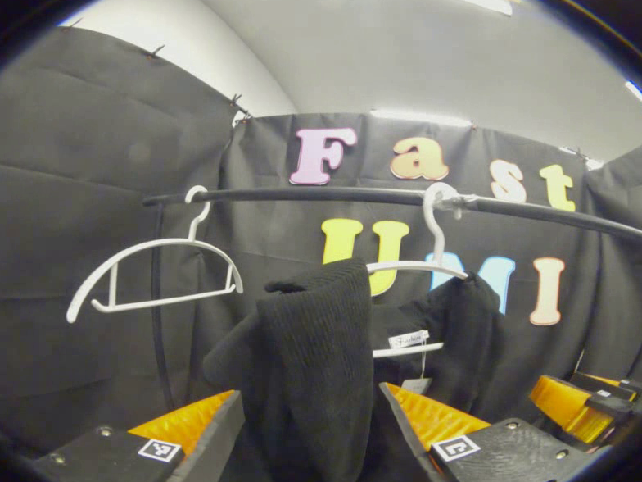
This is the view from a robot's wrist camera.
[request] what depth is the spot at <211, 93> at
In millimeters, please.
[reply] Maybe 1067 millimeters.
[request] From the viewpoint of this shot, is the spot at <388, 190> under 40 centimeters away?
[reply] Yes.
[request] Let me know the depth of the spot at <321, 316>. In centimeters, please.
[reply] Roughly 16 centimeters.
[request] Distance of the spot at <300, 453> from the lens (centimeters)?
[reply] The camera is 15 centimeters from the spot at <300, 453>.
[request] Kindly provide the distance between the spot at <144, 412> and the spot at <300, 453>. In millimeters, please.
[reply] It comes to 1069 millimeters.
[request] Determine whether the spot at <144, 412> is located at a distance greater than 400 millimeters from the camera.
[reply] Yes.
